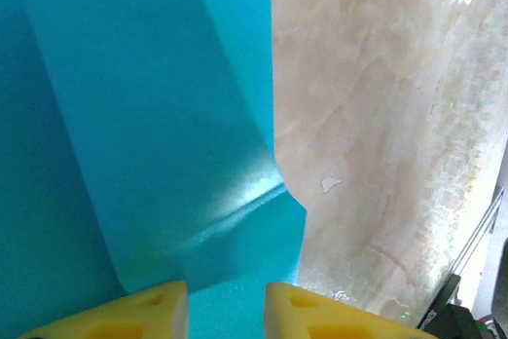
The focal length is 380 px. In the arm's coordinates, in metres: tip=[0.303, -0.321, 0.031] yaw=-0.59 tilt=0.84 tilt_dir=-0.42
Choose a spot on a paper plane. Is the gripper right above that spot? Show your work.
Paper plane: at (152, 119)
Where the gripper would land: (202, 286)
Error right in the image ≈ -0.011 m
Error up in the image ≈ 0.045 m
Image right, in the arm's axes = (cos(yaw), sin(yaw)) = (cos(-0.59), sin(-0.59)) = (0.831, -0.556)
Image up, in the arm's axes = (-sin(yaw), cos(yaw)) = (0.556, 0.831)
Move = error right · image right + error up · image up = -0.011 · (0.831, -0.556) + 0.045 · (0.556, 0.831) = (0.016, 0.044) m
New position = tip + move = (0.303, -0.321) + (0.016, 0.044) = (0.319, -0.277) m
Distance to move = √(0.016² + 0.044²) = 0.047 m
Lined up (within 0.02 m)? 0.047 ≥ 0.02, so no
